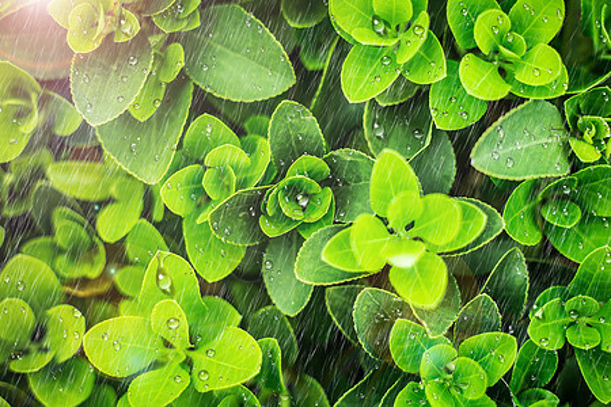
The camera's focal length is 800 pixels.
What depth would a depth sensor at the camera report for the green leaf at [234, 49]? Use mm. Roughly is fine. 214
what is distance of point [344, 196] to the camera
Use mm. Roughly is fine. 210
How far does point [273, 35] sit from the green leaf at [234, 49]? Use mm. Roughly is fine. 11
